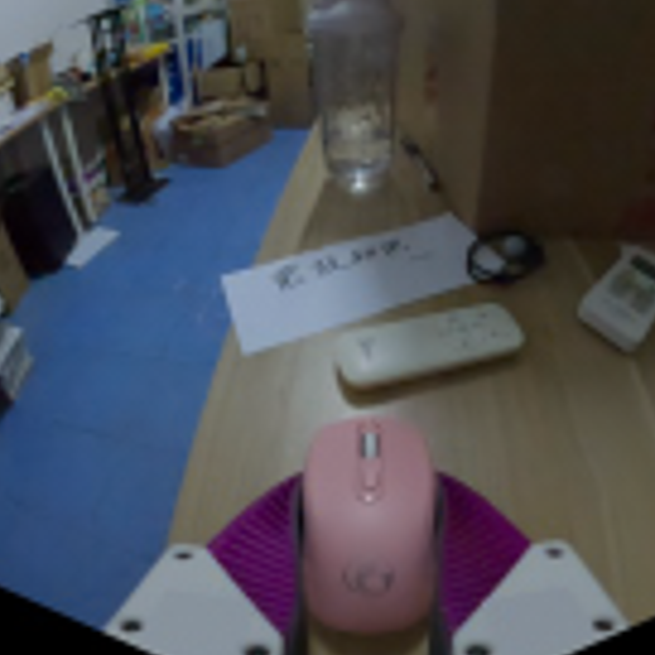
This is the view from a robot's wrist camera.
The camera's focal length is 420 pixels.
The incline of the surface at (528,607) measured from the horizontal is 43 deg.
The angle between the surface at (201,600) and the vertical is 48 deg.
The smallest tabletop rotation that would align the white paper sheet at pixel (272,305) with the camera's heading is 73 deg.
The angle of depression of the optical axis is 45 deg.
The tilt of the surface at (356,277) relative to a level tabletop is 1 deg.
